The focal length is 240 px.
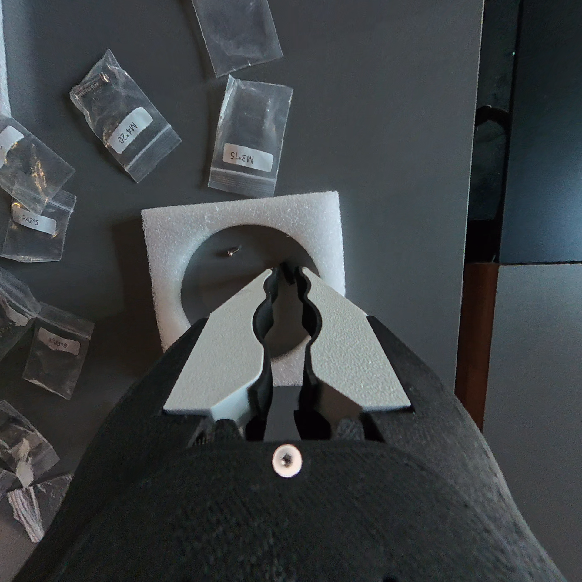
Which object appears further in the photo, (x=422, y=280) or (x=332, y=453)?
(x=422, y=280)

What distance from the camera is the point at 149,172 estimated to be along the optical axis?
0.502ft

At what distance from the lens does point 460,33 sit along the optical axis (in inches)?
5.25

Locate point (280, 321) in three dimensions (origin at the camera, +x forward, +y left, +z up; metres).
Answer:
(0.164, 0.007, -0.020)

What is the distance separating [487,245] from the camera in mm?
152

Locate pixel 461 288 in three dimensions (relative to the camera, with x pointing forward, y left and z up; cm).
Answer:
(15.5, -10.9, 0.2)

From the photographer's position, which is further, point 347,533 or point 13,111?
point 13,111

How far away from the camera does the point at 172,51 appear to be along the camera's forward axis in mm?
142

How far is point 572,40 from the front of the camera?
0.132 meters

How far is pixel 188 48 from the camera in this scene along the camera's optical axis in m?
0.141

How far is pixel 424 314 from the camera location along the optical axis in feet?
0.520

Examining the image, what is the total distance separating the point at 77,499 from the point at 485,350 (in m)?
0.204

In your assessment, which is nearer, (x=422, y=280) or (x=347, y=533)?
(x=347, y=533)

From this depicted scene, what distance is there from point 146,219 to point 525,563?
7.17 inches

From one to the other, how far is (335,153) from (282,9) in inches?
3.20

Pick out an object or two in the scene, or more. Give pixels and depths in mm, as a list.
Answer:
- white foam square (239, 217): 144 mm
- small silver screw (232, 251): 156 mm
- dark grey table (378, 126): 143 mm

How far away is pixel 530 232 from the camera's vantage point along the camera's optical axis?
0.148 meters

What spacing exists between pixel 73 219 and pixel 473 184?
25.2 centimetres
